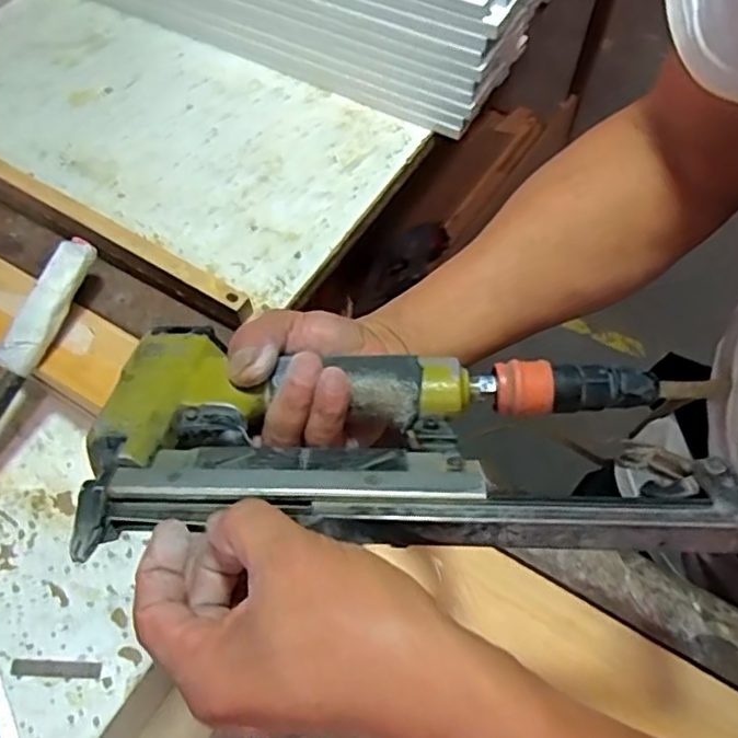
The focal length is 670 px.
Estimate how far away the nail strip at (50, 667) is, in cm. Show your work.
Edge pixels: (10, 667), (101, 671)
Actual size ≈ 6.2 cm
Apparent size = √((101 - 10)² + (671 - 667)²) = 91 px
Depth = focal length × actual size / apparent size = 670 × 6.2 / 91 = 45.6 cm
